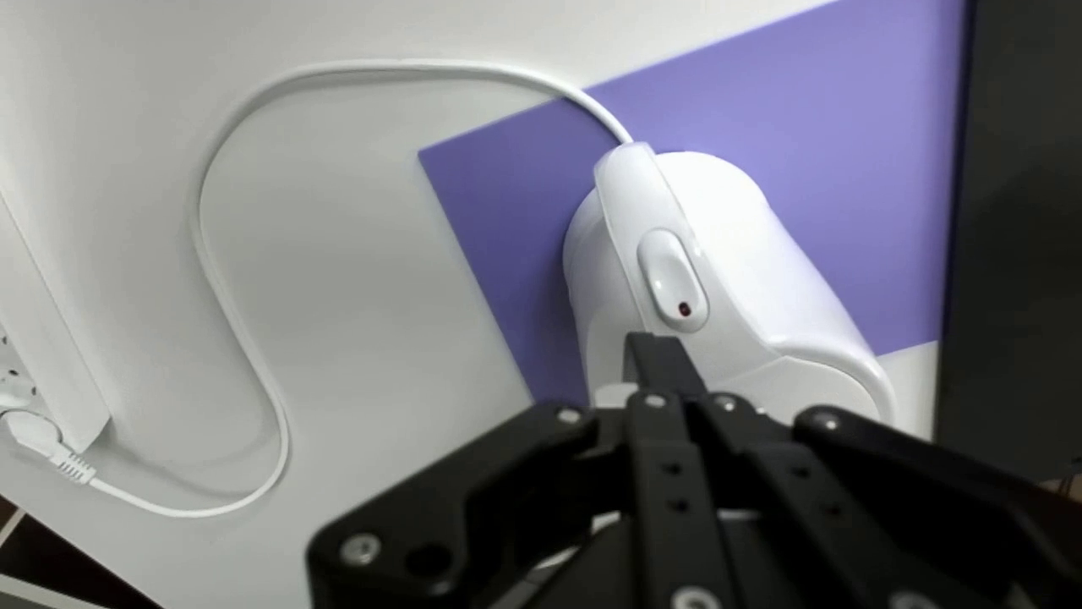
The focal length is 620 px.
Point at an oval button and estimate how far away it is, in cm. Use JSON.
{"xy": [668, 268], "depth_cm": 21.8}
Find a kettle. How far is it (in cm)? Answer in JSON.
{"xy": [752, 227], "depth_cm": 28.2}
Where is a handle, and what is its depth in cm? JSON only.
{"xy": [629, 190], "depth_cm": 24.5}
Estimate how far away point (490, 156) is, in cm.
36.3
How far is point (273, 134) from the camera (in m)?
0.352
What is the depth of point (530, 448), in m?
0.109
